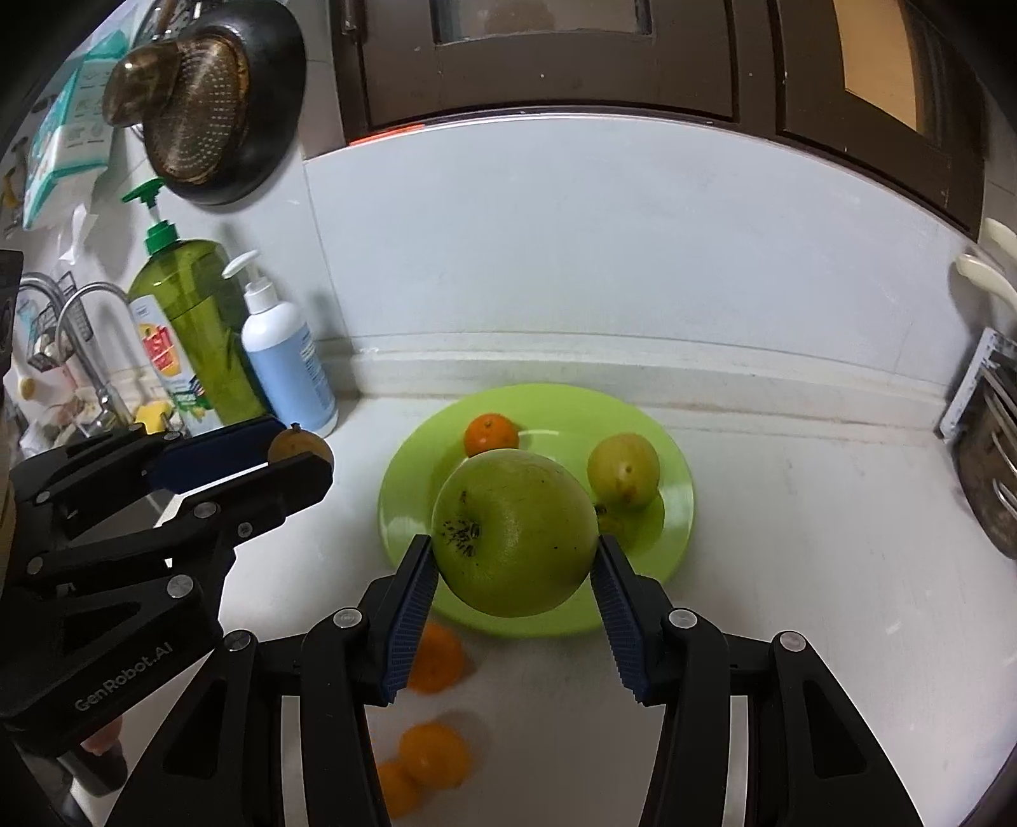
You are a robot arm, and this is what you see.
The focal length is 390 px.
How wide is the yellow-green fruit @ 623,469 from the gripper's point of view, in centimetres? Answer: 4.6 centimetres.
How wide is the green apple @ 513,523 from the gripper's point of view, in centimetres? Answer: 4.7 centimetres.
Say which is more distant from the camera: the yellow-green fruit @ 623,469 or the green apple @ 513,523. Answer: The yellow-green fruit.
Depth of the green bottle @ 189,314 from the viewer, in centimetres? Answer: 22.9 centimetres.
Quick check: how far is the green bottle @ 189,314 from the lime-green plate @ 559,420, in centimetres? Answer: 33.1 centimetres.
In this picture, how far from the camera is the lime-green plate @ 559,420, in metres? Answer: 0.324 metres.
